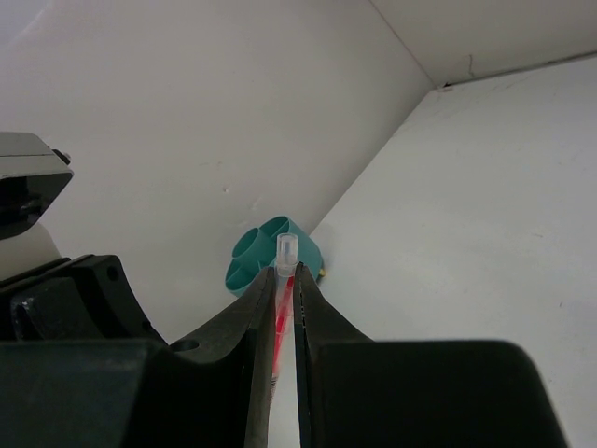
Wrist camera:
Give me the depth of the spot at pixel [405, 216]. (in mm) approx. 532 mm
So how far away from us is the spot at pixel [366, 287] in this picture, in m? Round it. approx. 0.49 m
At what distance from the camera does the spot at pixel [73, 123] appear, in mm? approx. 579 mm
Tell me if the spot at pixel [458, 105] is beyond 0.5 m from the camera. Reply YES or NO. YES
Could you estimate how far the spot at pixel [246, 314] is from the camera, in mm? approx. 94 mm
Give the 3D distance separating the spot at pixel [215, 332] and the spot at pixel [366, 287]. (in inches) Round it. approx. 17 in
